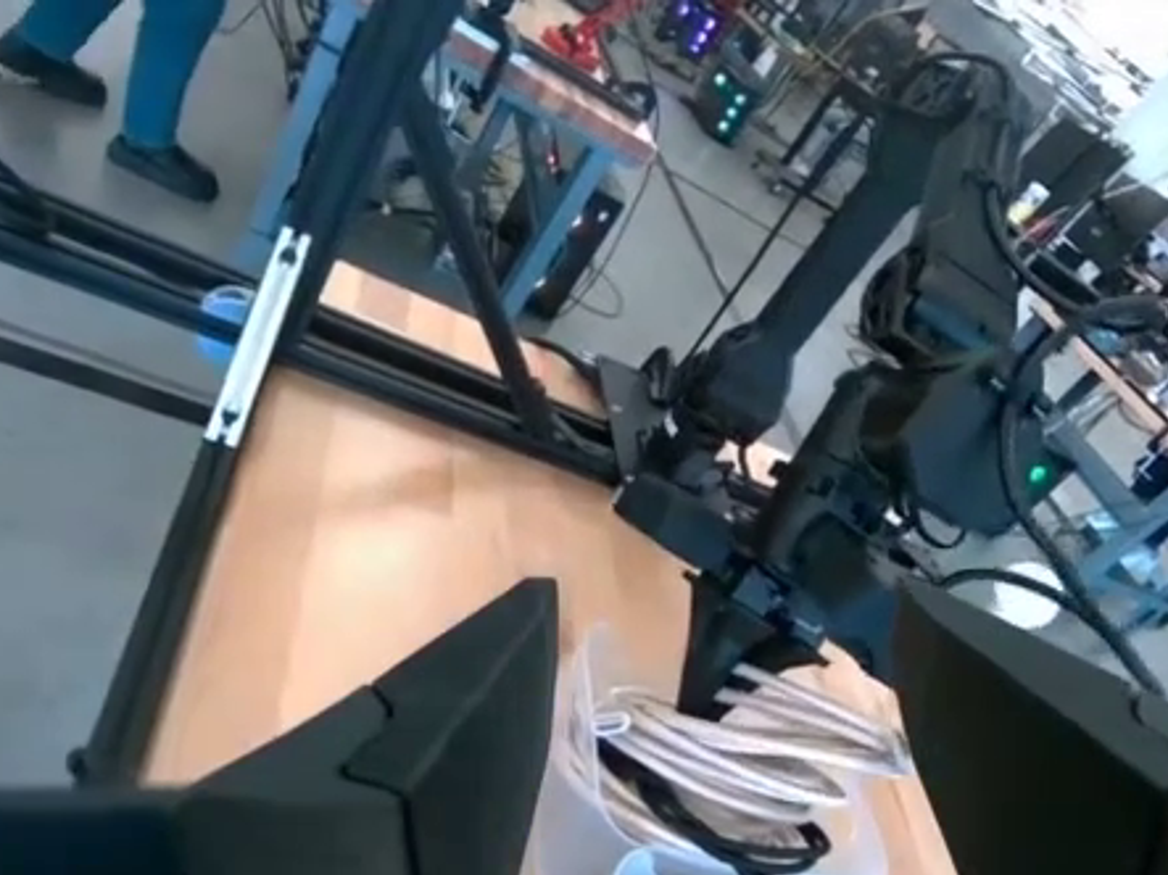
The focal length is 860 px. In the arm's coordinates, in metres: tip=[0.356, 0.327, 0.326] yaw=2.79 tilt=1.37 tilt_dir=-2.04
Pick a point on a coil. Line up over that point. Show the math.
Coil: pixel (736, 752)
Going straight down, the gripper lands: below the image
Error right in the image ≈ 0.164 m
Error up in the image ≈ 0.193 m
Image right, in the arm's axes = (cos(yaw), sin(yaw)) = (cos(2.79), sin(2.79)) = (-0.939, 0.344)
Image up, in the arm's axes = (-sin(yaw), cos(yaw)) = (-0.344, -0.939)
Move = error right × image right + error up × image up = 0.164 × (-0.939, 0.344) + 0.193 × (-0.344, -0.939) = (-0.220, -0.125) m
New position = tip + move = (0.356, 0.327) + (-0.220, -0.125) = (0.136, 0.202) m
Distance to move = √((-0.220)² + (-0.125)²) = 0.253 m
Lined up to begin with (within 0.02 m)? 0.253 ≥ 0.02, so no
